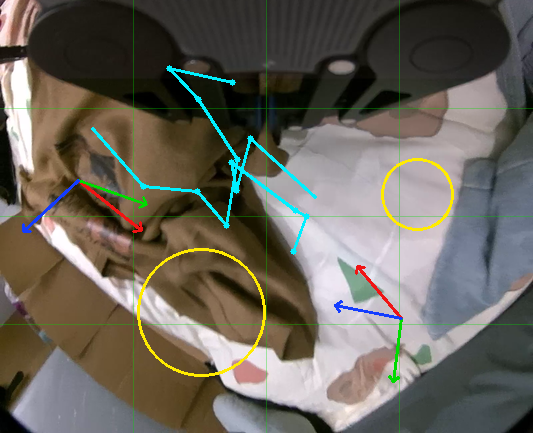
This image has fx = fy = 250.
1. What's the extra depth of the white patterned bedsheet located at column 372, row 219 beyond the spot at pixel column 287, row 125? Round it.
0.09 m
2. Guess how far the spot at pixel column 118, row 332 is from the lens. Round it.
0.47 m
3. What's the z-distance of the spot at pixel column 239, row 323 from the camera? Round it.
0.23 m
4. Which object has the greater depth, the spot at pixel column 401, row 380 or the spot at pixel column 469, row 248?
the spot at pixel column 401, row 380
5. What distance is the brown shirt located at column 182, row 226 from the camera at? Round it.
0.19 m
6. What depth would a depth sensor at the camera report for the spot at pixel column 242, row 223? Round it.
0.21 m
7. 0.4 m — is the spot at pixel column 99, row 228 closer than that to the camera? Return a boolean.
true
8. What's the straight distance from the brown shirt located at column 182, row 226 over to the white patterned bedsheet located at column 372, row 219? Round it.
0.15 m
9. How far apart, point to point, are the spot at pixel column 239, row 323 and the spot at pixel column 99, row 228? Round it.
0.17 m
